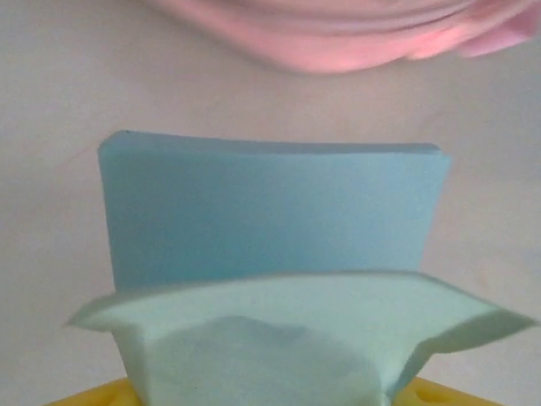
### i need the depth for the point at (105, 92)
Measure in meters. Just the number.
0.172

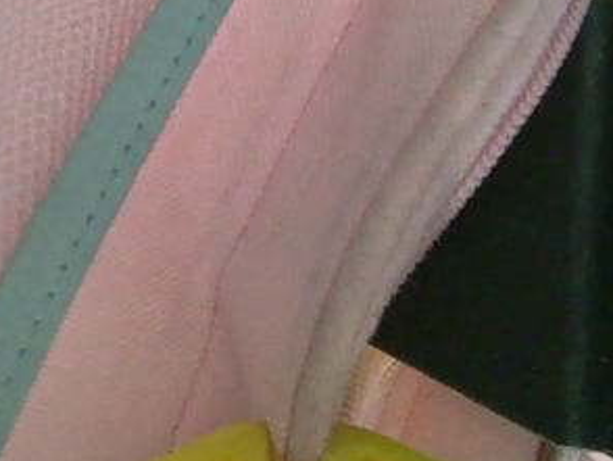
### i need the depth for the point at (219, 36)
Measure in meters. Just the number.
0.118

